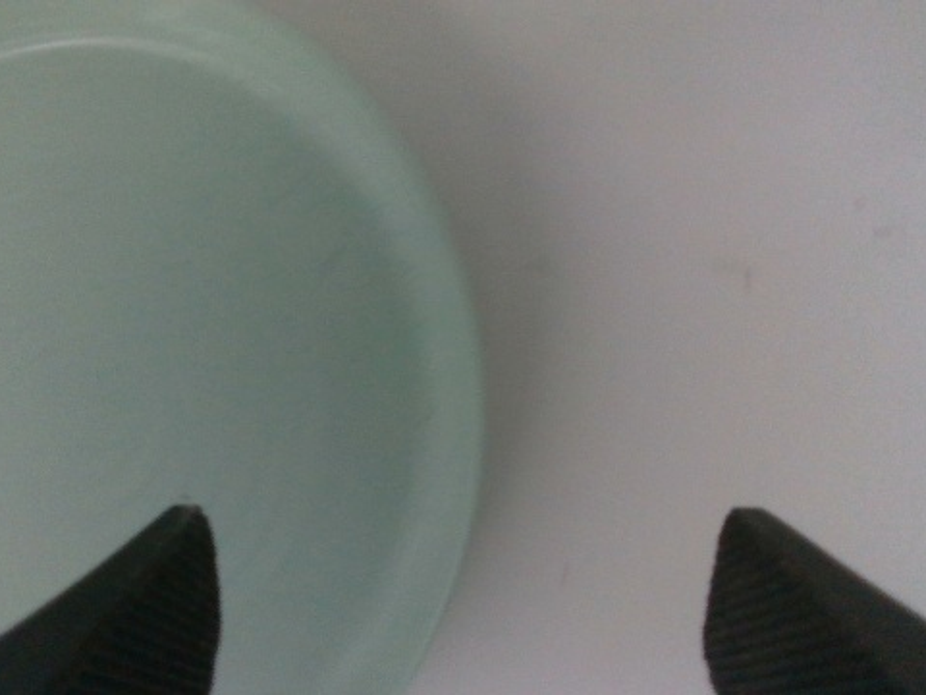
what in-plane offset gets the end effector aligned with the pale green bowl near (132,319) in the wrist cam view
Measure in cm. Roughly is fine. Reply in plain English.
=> Getting the TCP in line with the pale green bowl takes 7 cm left and 1 cm up.
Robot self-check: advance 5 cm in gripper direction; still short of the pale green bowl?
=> yes
